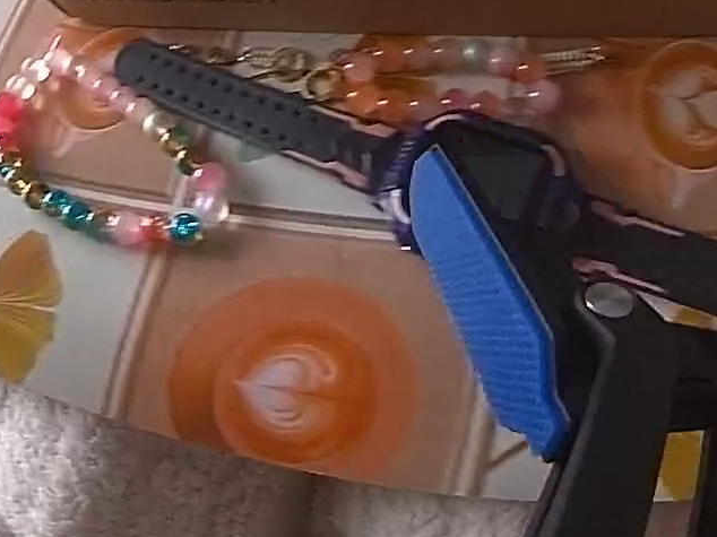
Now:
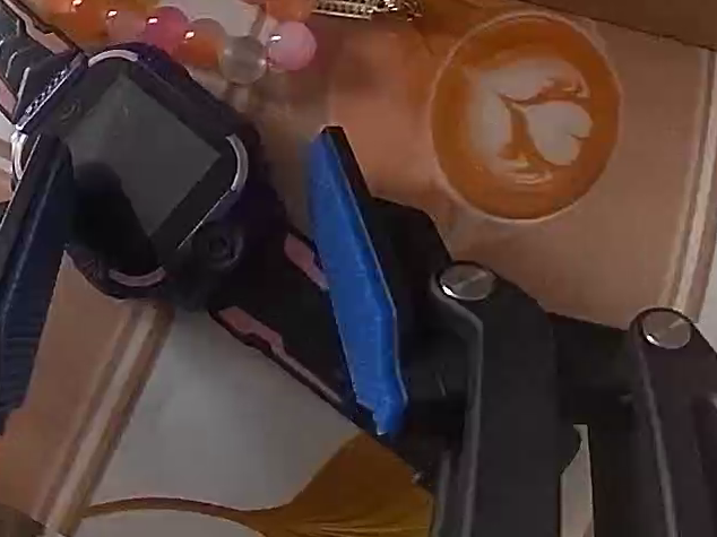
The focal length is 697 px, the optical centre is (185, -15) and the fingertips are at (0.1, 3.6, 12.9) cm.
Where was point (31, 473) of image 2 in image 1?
[437, 449]
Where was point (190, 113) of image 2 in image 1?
[518, 140]
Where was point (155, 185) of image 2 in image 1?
[507, 188]
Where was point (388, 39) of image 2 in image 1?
[599, 79]
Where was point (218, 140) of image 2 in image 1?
[540, 151]
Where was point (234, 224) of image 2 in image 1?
[568, 197]
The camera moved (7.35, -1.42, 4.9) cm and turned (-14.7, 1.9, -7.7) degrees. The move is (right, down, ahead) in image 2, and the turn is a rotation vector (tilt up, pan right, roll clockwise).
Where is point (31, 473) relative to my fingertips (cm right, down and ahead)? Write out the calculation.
In image 1: (437, 449)
Lens distortion: too large to triangulate
Estimated depth ~ 11.3 cm
Right of the camera ~ -3.1 cm
Down from the camera ~ 9.8 cm
Offset = (right, down, depth) - fingertips = (-3.1, 9.8, 11.3) - (0.1, 3.6, 12.9) = (-3.2, 6.2, -1.6) cm
Between the fingers? no
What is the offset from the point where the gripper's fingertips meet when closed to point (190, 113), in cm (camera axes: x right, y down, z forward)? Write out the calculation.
In image 1: (518, 140)
Lens distortion: too large to triangulate
Estimated depth ~ 12.7 cm
Right of the camera = (x - centre x) * depth / focal length = (190 - 185) * 12.7 / 697 = 0.1 cm
Down from the camera = (y - centre y) * depth / focal length = (113 - (-15)) * 12.7 / 697 = 2.3 cm
Offset = (right, down, depth) - fingertips = (0.1, 2.3, 12.7) - (0.1, 3.6, 12.9) = (0.0, -1.3, -0.2) cm
Between the fingers? maybe
